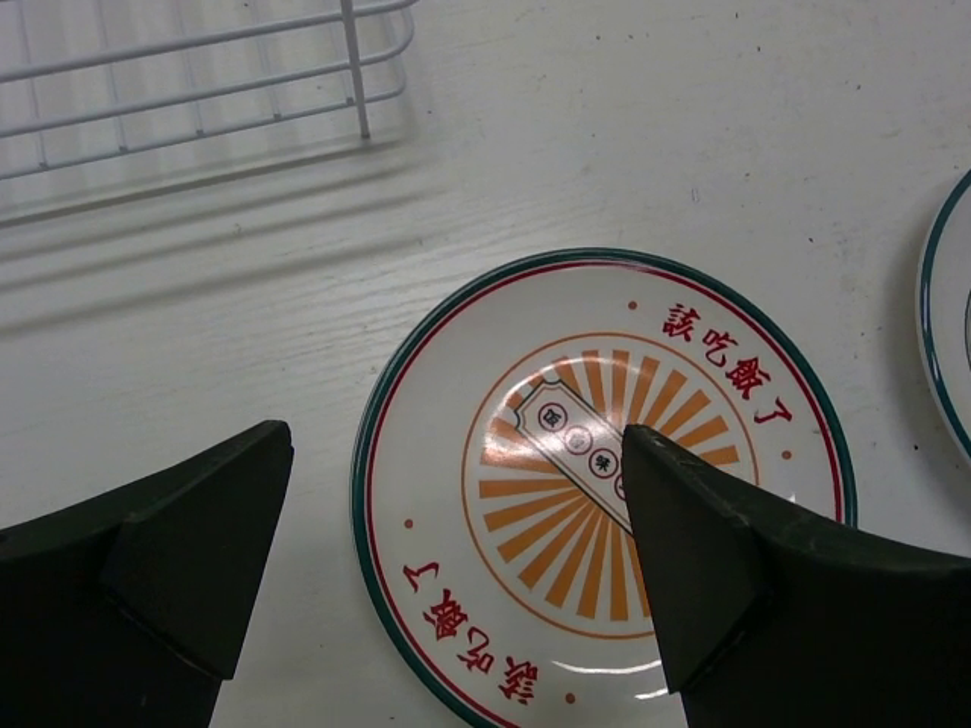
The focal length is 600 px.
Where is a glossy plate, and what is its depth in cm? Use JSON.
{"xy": [496, 552], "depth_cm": 22.4}
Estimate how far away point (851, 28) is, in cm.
28.0
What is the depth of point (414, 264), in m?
0.25
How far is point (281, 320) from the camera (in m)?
0.24
